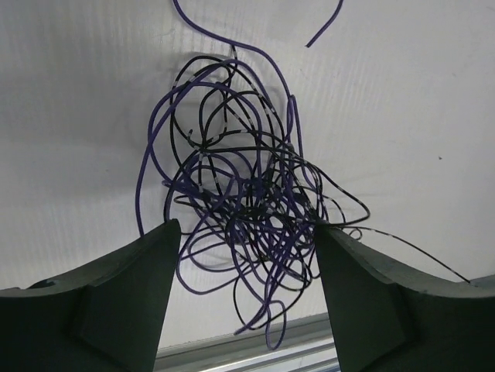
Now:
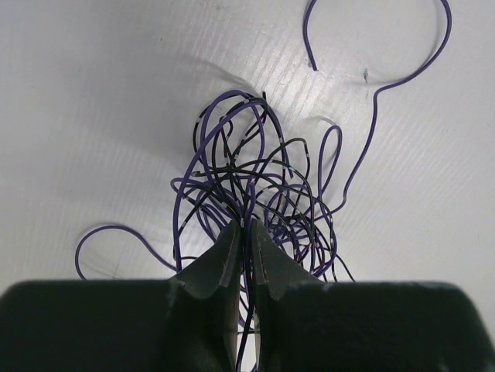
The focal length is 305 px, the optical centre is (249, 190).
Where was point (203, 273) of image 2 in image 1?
on the gripper
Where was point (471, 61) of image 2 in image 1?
out of view
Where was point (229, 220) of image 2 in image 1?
moved
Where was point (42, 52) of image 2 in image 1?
out of view
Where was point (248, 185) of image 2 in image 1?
moved
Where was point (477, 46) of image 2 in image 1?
out of view
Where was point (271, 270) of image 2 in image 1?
on the gripper
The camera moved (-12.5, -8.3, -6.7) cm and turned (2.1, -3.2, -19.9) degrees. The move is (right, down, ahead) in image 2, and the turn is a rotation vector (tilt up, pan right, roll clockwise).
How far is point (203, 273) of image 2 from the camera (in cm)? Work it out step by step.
Match in image 1: it moves with the camera, so can't triangulate
Depth ≈ 8.1 cm
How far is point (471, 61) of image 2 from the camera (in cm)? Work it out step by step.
Match in image 1: out of view, so can't triangulate
Depth ≈ 16.7 cm
